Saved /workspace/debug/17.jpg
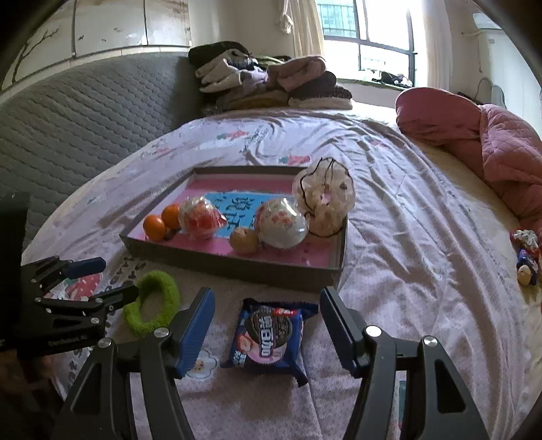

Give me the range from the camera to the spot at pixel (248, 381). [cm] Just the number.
13.6
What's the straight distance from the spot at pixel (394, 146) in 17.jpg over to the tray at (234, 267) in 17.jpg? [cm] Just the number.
56.7
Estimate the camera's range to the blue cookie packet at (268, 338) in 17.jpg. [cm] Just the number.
14.3
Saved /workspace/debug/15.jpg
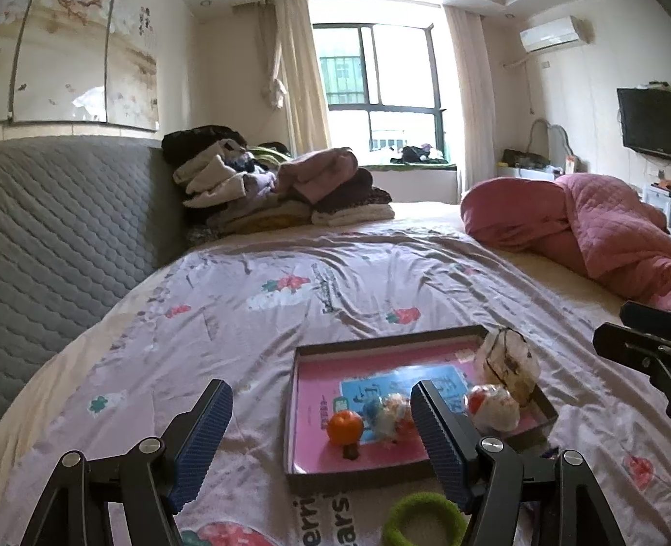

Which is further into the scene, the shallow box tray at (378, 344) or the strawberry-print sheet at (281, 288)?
strawberry-print sheet
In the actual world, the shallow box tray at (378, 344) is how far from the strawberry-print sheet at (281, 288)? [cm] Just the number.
31.3
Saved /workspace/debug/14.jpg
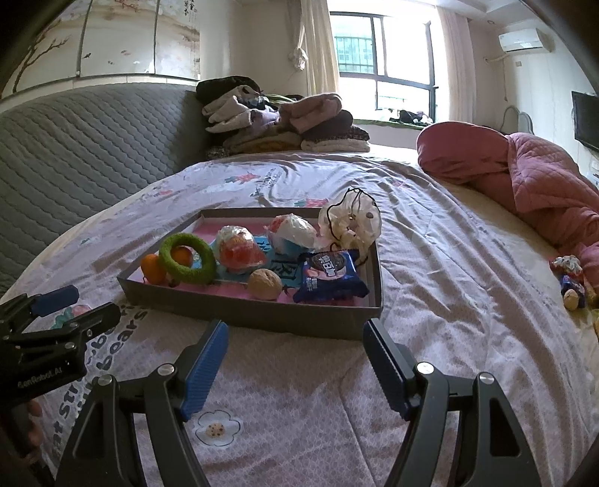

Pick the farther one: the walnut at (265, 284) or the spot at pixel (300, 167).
spot at pixel (300, 167)
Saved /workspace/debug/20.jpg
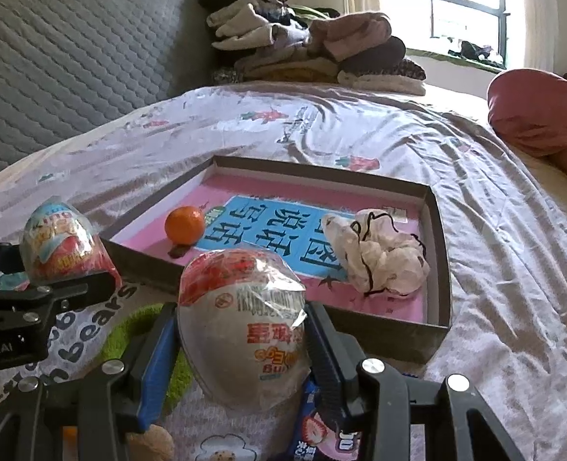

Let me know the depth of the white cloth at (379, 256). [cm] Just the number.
19.6
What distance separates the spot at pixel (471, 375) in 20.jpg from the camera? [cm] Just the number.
16.0
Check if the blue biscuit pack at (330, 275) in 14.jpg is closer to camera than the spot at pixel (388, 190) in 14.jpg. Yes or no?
yes
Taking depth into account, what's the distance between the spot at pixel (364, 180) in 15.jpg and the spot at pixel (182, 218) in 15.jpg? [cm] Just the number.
84.8
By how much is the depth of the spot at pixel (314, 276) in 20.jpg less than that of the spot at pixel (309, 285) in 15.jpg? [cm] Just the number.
43.7
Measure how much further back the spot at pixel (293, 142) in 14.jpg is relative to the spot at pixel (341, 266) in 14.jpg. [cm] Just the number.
96.0
